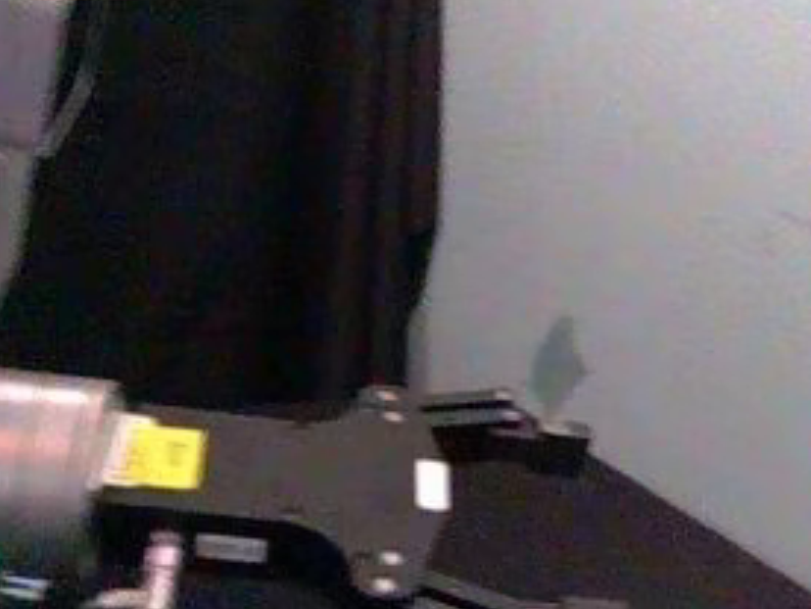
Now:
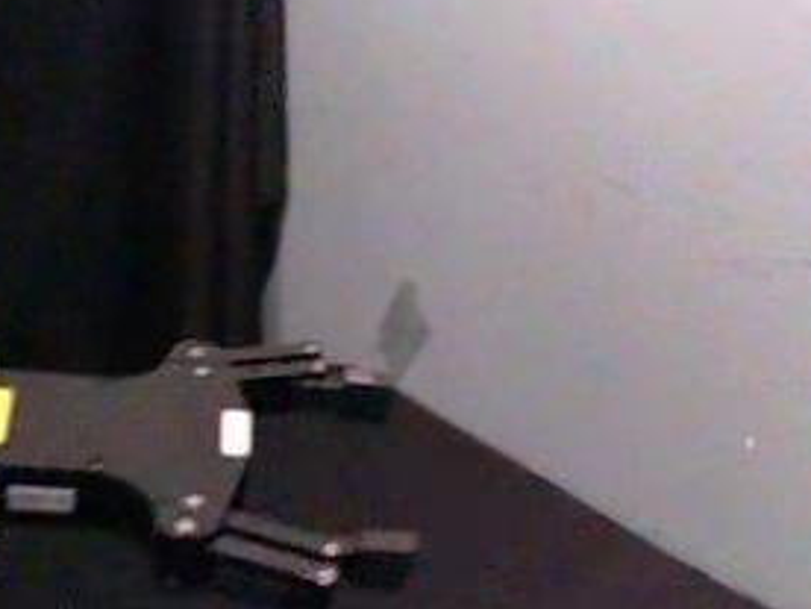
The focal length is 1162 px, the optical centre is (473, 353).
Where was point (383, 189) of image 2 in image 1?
[541, 219]
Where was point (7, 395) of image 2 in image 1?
[198, 437]
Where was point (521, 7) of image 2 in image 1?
[698, 33]
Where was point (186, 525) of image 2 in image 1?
[384, 584]
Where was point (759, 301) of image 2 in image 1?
out of view
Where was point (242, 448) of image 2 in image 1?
[439, 502]
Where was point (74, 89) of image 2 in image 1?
[233, 113]
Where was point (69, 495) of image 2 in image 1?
[260, 546]
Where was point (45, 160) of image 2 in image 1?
[202, 183]
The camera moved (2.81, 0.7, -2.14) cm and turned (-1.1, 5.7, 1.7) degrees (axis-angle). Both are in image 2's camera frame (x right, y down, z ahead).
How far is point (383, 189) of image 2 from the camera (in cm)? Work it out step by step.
Match in image 1: (541, 219)
Lens distortion: small
With the camera's turn undone = (541, 219) rotated by (1.1, -5.7, -1.7) degrees = (421, 196)
Shift in x = 421 - 383 = 38 px
Pixels from centre = 421 - 473 = -52 px
Depth = (focal length * move right - pixels from centre * move ahead) / shift = (1162 * 2.81 - (-52) * (-2.14)) / 38 = (3265.22 - 111.28) / 38 = 3153.94 / 38 = 83.0 cm
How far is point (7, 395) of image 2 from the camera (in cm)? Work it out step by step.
Match in image 1: (198, 437)
Lens distortion: small
With the camera's turn undone = (198, 437) rotated by (1.1, -5.7, -1.7) degrees = (75, 427)
Shift in x = 75 - 7 = 68 px
Pixels from centre = 75 - 473 = -398 px
Depth = (focal length * move right - pixels from centre * move ahead) / shift = (1162 * 2.81 - (-398) * (-2.14)) / 68 = (3265.22 - 851.72) / 68 = 2413.5 / 68 = 35.5 cm
